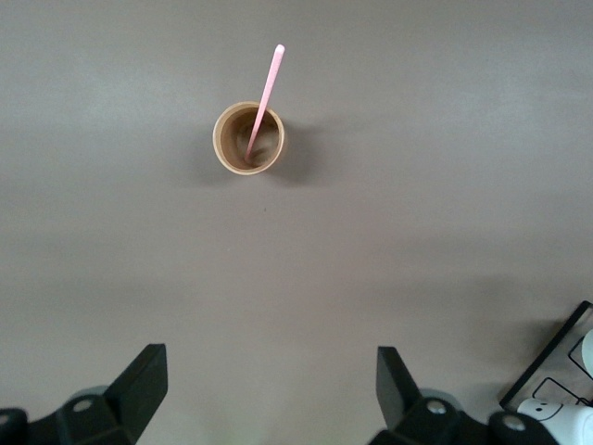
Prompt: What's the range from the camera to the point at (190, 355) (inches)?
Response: 23.6

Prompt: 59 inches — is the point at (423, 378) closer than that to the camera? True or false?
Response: true

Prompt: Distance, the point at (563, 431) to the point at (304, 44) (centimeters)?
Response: 62.7

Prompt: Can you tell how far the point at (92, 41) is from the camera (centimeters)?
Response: 50.1

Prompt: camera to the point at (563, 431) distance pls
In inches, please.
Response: 18.5

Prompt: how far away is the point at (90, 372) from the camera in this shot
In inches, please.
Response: 23.9

